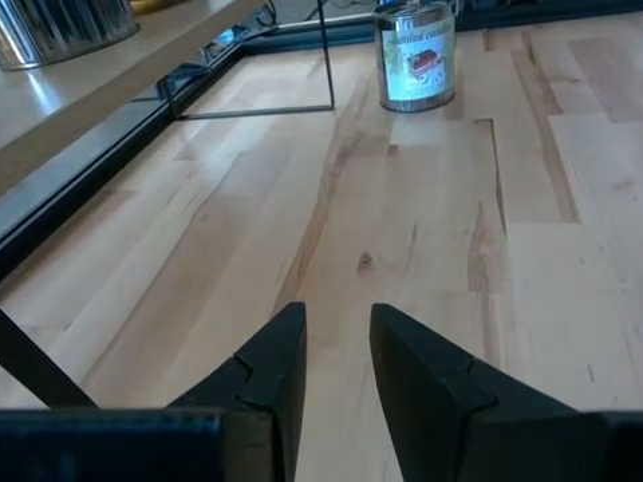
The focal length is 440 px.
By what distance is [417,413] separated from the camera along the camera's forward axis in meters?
0.077

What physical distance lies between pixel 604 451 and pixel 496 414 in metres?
0.021

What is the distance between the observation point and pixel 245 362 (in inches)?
2.86

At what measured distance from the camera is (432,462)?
0.233ft

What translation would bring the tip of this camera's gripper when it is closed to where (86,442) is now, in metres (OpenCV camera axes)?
(-0.024, -0.003, -0.075)

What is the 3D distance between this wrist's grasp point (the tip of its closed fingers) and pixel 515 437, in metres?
0.063

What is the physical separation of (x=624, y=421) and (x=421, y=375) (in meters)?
0.039

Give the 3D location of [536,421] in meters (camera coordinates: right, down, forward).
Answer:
(0.022, 0.019, 0.045)

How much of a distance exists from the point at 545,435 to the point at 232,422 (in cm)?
3.1

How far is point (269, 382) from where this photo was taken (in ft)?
0.215

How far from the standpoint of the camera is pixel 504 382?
0.223ft

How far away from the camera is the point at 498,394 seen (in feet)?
0.210

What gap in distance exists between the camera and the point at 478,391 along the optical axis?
0.065 meters

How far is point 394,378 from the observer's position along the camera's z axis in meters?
0.088

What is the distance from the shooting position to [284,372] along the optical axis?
0.226ft

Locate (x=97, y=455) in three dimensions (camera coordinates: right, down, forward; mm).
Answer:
(-19, 18, 35)

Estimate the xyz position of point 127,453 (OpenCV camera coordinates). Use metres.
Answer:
(-0.016, 0.018, 0.035)
